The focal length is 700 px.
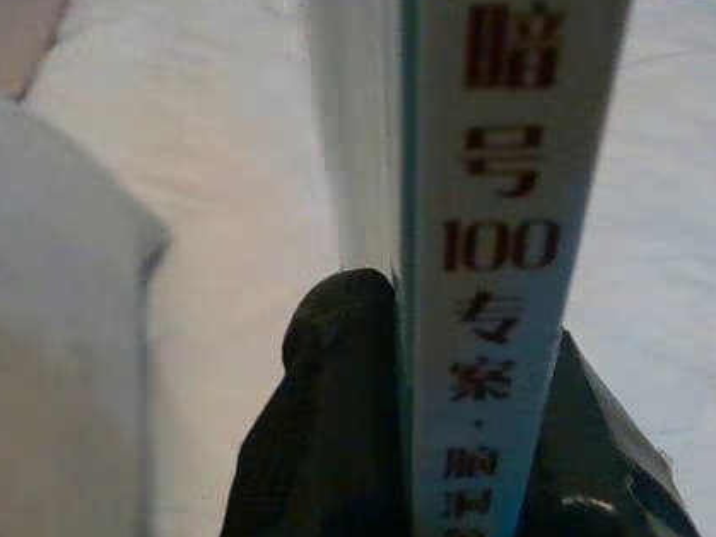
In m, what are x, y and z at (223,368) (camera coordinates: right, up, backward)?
(-0.073, -0.054, -0.380)

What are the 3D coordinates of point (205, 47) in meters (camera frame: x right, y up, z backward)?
(-0.168, 0.244, -0.770)

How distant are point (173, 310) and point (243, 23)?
510 millimetres

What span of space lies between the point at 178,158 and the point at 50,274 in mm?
318

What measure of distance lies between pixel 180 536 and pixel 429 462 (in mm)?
273

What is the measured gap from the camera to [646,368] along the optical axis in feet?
1.191

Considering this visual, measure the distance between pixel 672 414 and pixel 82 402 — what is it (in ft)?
0.875

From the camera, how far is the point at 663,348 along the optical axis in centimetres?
37.5

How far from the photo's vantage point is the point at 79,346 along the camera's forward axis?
0.261m

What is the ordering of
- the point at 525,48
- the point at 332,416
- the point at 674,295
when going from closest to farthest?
the point at 525,48 < the point at 332,416 < the point at 674,295

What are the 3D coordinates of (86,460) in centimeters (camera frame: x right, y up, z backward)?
(-8.8, -6.2, -22.9)

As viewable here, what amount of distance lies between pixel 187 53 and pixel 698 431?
2.075 feet

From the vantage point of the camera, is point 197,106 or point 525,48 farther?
point 197,106

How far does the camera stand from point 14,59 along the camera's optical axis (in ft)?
2.359

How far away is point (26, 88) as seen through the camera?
27.51 inches

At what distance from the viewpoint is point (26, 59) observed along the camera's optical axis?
2.422 ft

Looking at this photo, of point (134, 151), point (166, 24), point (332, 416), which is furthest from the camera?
point (166, 24)

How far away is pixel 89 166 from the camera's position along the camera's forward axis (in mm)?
376

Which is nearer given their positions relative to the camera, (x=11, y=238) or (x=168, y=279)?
(x=11, y=238)

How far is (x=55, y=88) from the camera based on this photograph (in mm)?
700

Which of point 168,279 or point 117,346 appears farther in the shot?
point 168,279

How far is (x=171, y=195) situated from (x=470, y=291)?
1.630 ft

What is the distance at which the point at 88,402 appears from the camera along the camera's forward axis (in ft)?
0.813
